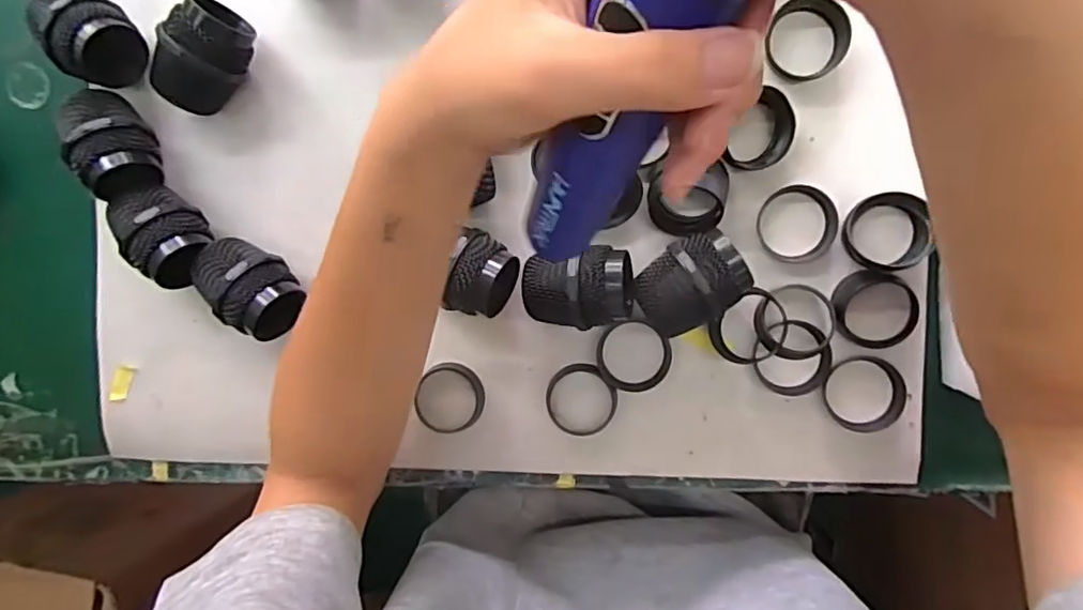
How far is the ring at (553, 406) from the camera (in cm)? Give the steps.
Opposite edges: (581, 362), (581, 437)
True size ≈ 4.6 cm
Size in pixels = 437 - 362 = 75 px
Focal length ≈ 630 px
Distance = focal length · true size / size in pixels = 630 · 4.6 / 75 = 38.6 cm
